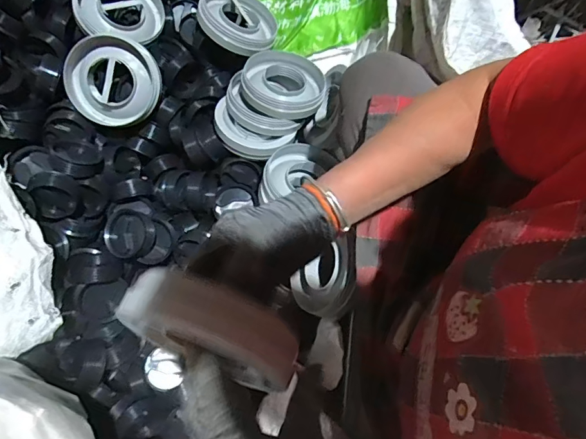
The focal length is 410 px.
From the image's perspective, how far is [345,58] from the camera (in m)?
0.710

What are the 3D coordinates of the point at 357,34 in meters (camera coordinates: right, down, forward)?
(0.112, -0.320, 0.697)

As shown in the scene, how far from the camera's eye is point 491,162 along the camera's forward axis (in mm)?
403

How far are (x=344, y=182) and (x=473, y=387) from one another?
0.578ft

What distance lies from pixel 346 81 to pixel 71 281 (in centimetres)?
47.0

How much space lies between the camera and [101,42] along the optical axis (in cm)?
60.7

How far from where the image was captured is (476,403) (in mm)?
237

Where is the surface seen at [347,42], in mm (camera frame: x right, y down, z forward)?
(95, -308, 705)

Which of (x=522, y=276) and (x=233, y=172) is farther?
(x=233, y=172)

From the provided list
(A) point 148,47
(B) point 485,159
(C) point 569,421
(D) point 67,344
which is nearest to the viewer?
(C) point 569,421

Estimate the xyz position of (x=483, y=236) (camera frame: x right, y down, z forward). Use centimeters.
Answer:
(13.5, 1.2, 29.1)

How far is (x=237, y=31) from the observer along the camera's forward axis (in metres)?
0.670

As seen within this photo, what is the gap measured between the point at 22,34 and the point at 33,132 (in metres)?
0.173

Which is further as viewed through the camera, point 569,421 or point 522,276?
point 522,276

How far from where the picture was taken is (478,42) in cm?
47.3

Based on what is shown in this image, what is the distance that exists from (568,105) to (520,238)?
0.092 metres

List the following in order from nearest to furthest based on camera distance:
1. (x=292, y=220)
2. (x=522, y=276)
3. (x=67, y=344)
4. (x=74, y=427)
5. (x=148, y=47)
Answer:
(x=522, y=276), (x=292, y=220), (x=74, y=427), (x=67, y=344), (x=148, y=47)

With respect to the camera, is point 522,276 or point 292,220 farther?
point 292,220

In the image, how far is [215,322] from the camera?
0.851 ft

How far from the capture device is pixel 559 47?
307 mm

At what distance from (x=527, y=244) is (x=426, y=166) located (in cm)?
13.4

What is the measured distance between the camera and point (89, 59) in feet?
2.022

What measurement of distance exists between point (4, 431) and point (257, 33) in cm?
65.8
